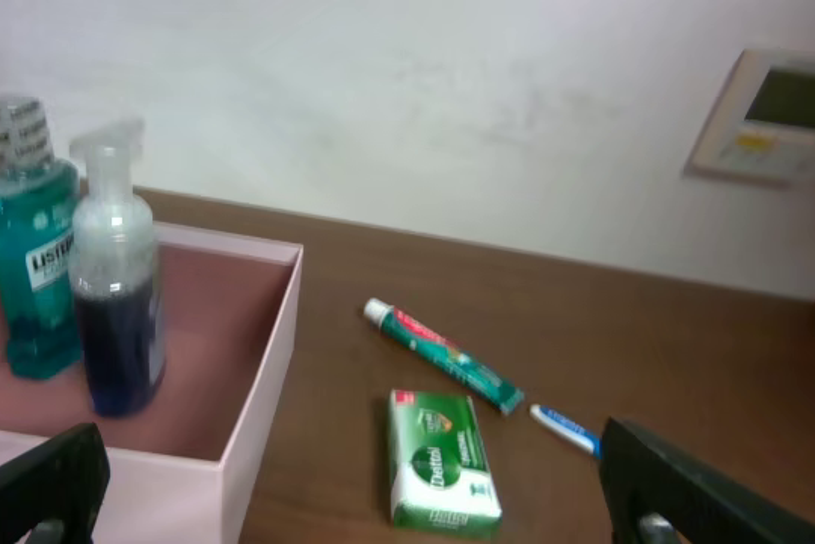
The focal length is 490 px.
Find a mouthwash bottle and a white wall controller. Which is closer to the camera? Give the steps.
Mouthwash bottle: at (21, 204), depth: about 26.7 cm
White wall controller: at (762, 141), depth: about 51.7 cm
Comparison: 26.7 < 51.7
Closer to the camera: mouthwash bottle
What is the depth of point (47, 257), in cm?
28.9
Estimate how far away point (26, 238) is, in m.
0.273
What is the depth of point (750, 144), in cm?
52.1
